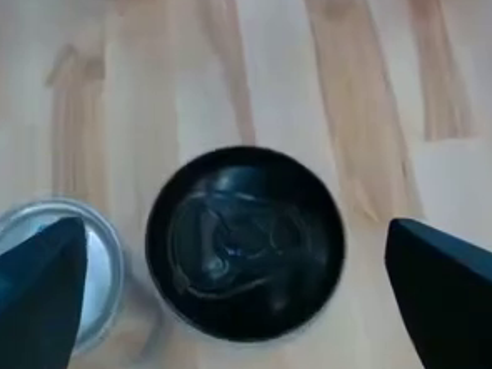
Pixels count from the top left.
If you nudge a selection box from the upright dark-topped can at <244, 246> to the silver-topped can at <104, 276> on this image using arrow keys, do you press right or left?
left
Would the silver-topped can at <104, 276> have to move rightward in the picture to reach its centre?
yes
